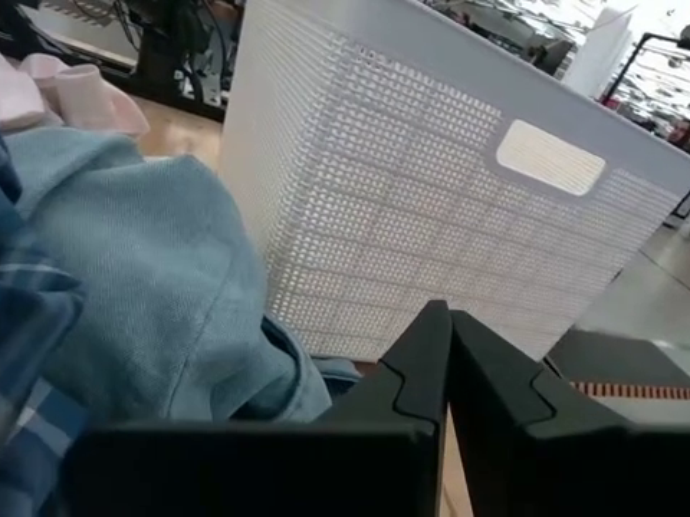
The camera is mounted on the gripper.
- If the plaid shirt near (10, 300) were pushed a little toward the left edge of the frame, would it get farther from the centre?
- Yes.
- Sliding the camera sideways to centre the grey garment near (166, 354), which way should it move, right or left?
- Left.
